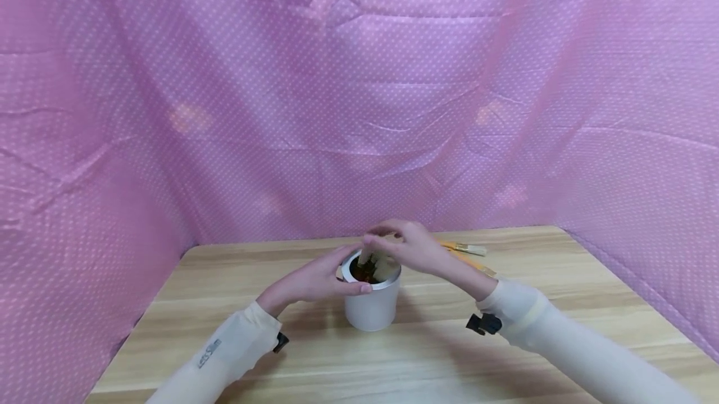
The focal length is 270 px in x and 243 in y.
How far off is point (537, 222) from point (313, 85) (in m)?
0.70

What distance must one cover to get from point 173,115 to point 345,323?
537mm

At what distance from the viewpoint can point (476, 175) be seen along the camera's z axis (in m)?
0.64

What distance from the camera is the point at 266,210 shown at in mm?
658

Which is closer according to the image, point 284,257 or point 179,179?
point 179,179

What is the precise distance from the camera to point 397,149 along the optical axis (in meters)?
0.55

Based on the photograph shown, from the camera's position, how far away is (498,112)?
556mm

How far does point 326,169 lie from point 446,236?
0.38 metres

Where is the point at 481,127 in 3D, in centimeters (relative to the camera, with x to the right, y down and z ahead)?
(25.2, -17.7, 57.8)

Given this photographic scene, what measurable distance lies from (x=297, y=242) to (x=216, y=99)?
1.393 feet

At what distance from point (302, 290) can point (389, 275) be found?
137 millimetres

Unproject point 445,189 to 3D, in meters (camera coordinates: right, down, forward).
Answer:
(0.198, -0.034, 0.662)

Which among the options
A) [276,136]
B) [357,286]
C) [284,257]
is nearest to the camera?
[357,286]

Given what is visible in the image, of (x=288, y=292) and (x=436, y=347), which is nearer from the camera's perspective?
(x=288, y=292)

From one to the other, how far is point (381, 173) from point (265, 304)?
0.36m

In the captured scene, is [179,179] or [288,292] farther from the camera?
[179,179]

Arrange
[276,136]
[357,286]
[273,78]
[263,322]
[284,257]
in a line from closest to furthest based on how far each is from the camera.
1. [263,322]
2. [357,286]
3. [273,78]
4. [276,136]
5. [284,257]

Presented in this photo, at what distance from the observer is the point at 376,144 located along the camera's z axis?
541mm

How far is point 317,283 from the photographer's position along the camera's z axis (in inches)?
15.67

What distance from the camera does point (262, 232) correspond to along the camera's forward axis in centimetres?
69.8

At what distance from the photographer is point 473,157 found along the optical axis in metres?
0.61

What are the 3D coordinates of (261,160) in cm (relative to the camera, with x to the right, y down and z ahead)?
(-21.5, -9.7, 56.4)

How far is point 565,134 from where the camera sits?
597 millimetres
